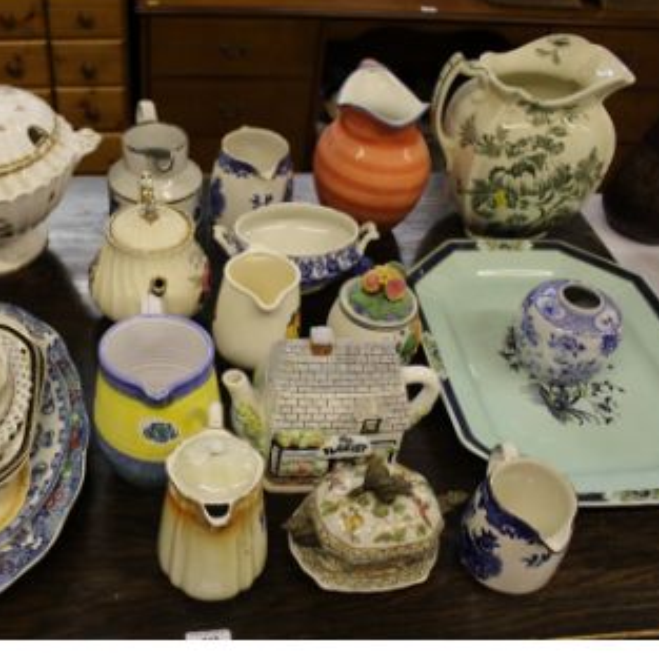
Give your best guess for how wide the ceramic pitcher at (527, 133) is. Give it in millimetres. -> 295 mm.
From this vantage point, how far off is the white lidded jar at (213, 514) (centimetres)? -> 128.5 cm.
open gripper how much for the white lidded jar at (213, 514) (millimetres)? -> 102 mm.
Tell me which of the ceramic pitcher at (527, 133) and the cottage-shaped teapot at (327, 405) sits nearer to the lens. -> The cottage-shaped teapot.
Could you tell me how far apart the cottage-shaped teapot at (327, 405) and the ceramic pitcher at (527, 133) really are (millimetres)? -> 528 mm.
